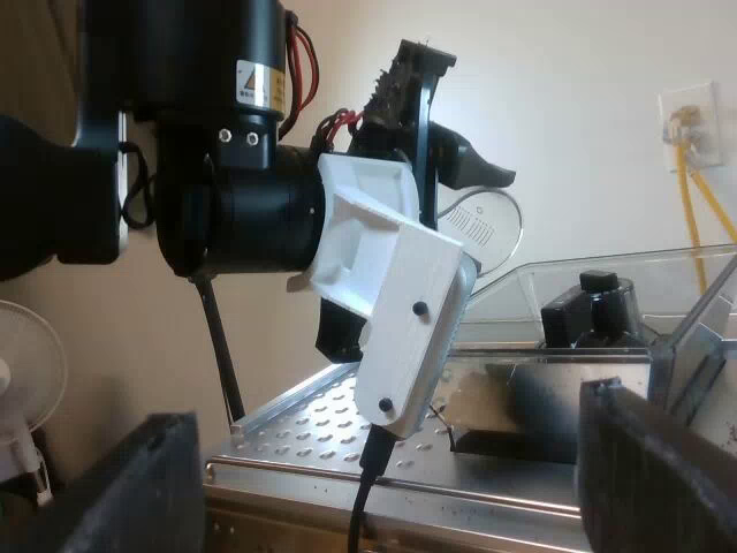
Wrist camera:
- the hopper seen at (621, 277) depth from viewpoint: 16 inches
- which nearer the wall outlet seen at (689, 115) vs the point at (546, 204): The wall outlet seen at (689, 115)
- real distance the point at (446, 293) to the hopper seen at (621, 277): 7 inches
